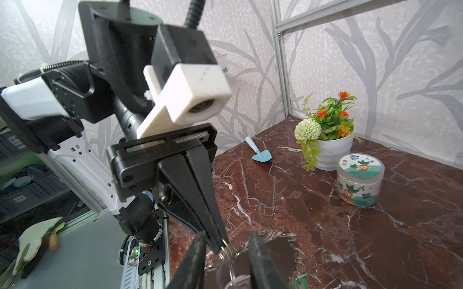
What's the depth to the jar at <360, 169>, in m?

Looks like 0.362 m.

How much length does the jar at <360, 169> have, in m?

Around 0.116 m, longest side.

